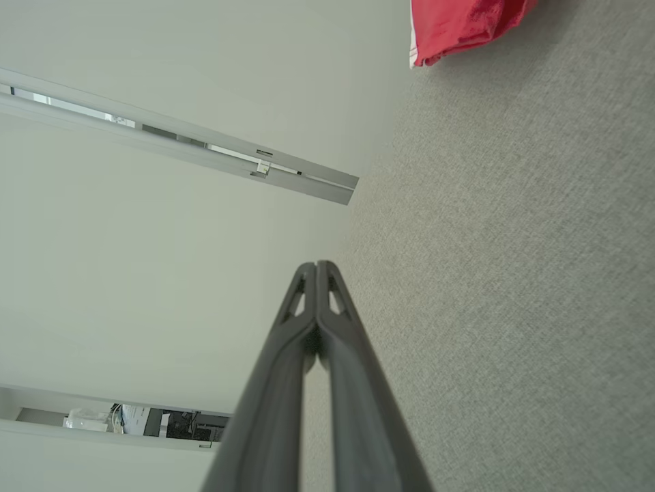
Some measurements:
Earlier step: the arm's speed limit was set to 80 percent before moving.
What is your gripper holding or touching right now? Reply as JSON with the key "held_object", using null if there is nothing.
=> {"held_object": null}
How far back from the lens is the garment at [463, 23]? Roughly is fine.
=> 0.18m
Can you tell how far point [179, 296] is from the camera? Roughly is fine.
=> 0.94m
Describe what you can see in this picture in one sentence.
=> The tips of a grey gripper are in front of a speckled grey surface, with a crumpled red item near the top edge and white panels with openings showing some clutter on the left.
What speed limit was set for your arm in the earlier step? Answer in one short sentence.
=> The arm's speed limit was set to 80 percent.
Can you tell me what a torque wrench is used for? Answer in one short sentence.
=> A torque wrench is used to tighten a bolt or nut to a specific torque.
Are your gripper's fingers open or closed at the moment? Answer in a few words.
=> Closed, with the tips together.
